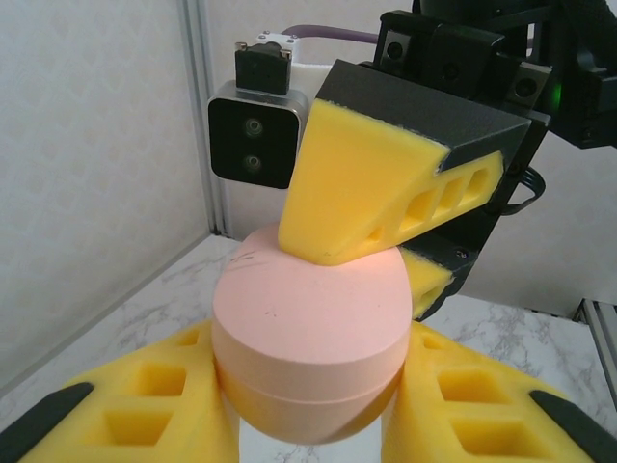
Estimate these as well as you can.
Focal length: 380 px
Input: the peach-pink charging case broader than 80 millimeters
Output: no
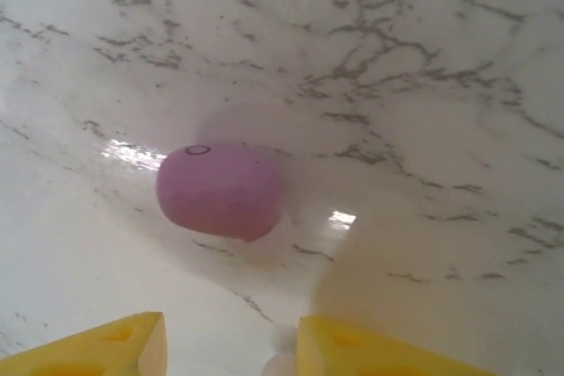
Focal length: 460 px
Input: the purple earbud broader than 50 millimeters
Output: no
